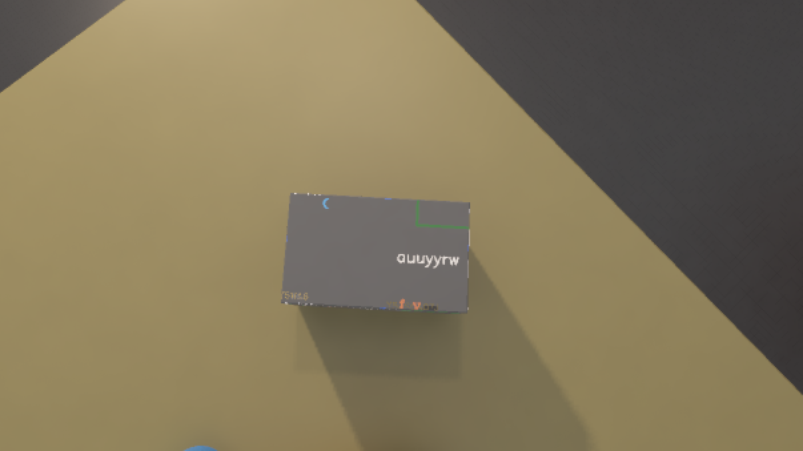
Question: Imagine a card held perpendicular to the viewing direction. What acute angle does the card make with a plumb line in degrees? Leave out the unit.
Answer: 81

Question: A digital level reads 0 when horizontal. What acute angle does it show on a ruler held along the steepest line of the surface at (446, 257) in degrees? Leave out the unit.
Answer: 0

